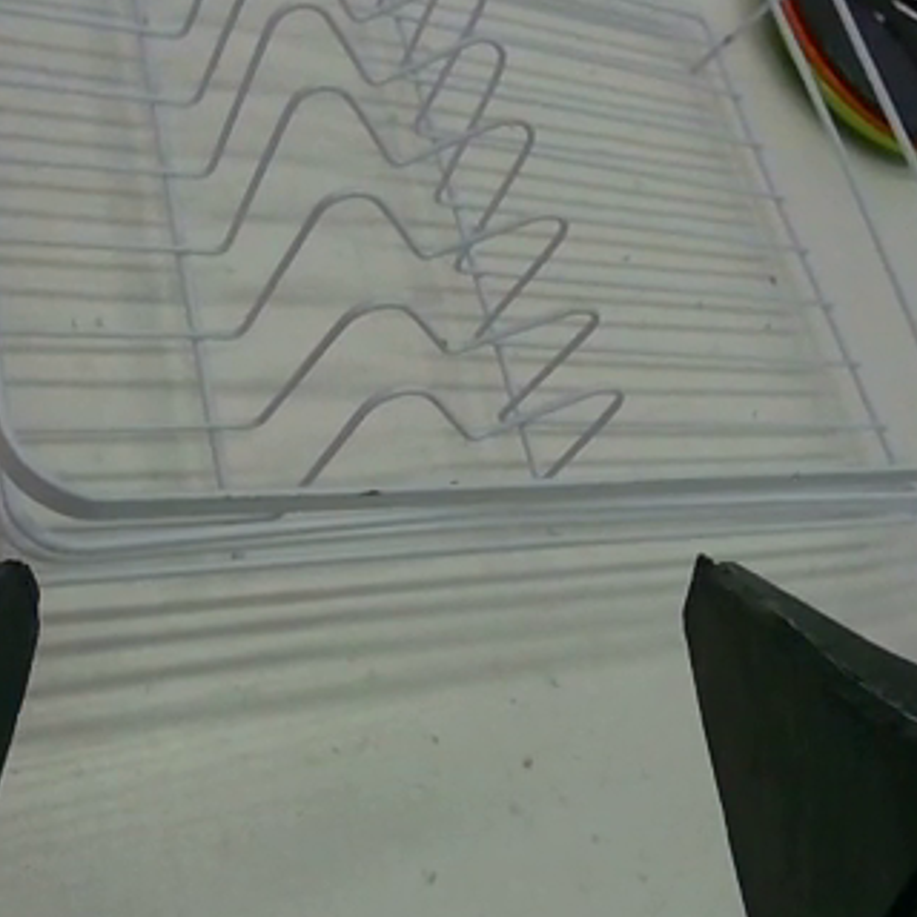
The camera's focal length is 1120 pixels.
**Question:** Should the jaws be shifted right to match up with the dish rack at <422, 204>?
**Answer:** yes

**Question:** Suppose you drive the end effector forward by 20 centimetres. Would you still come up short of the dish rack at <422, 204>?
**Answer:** yes

